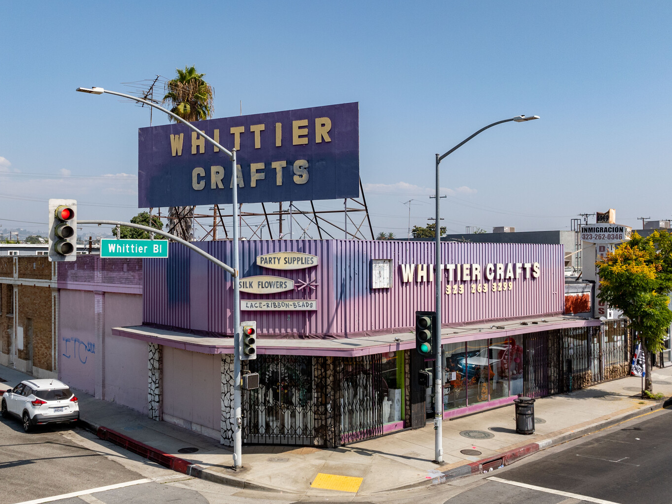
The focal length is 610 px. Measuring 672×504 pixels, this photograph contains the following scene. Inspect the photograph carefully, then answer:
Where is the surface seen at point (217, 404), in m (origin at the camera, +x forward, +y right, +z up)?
(18.31, -3.63, -4.64)

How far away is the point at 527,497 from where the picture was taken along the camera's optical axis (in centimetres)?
1375

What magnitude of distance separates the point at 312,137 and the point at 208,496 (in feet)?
41.9

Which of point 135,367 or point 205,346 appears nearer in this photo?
point 205,346

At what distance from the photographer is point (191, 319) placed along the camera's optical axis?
19.2 metres

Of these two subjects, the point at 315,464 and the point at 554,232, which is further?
the point at 554,232

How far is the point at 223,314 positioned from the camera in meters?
18.2

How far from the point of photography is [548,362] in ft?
82.0

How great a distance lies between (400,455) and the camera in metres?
16.9

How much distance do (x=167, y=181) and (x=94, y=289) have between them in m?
5.45

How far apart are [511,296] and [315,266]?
31.4 ft

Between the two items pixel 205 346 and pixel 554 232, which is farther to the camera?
pixel 554 232

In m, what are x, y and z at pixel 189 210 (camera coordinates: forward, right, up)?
(26.39, -6.48, 1.84)

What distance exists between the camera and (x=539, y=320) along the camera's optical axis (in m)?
24.6

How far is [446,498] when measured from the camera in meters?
13.8

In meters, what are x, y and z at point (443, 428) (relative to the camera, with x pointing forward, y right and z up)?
(19.74, 3.42, -5.67)

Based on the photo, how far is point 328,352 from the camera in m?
16.2

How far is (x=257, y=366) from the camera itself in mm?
17630

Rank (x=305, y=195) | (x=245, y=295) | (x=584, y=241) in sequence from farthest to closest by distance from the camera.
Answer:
1. (x=584, y=241)
2. (x=305, y=195)
3. (x=245, y=295)

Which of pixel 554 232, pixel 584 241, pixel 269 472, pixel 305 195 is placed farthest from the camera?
pixel 554 232

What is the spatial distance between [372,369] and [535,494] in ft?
19.5

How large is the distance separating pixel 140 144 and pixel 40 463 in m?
13.7

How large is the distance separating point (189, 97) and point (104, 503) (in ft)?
81.2
